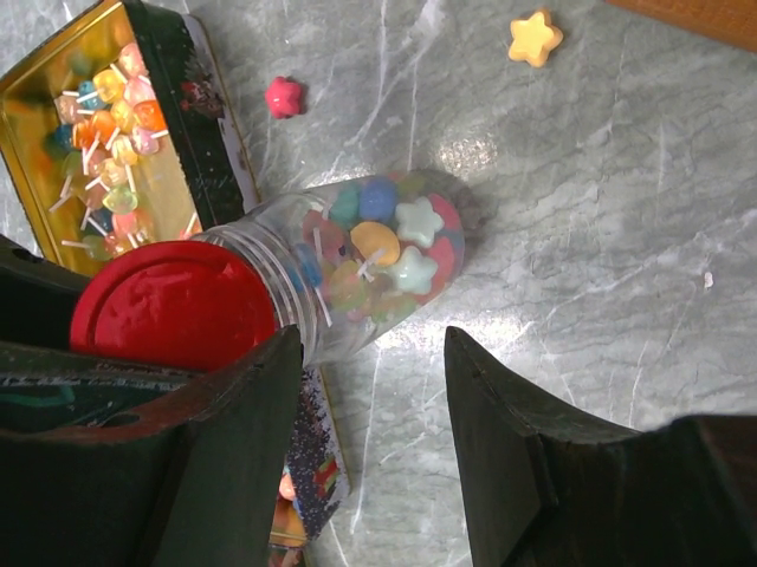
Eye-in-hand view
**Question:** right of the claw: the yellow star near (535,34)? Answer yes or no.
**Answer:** yes

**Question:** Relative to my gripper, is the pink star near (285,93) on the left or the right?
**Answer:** left

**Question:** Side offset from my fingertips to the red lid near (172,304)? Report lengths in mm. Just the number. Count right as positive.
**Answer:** -59

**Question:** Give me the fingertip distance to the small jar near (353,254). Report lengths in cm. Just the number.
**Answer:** 5.4

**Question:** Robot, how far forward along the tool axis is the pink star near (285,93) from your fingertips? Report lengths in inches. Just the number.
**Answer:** 6.9

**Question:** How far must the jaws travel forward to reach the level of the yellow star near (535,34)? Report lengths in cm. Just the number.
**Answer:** 13.4

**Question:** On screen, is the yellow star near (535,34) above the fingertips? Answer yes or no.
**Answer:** yes

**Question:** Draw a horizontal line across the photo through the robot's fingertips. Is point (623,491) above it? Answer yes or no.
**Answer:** no

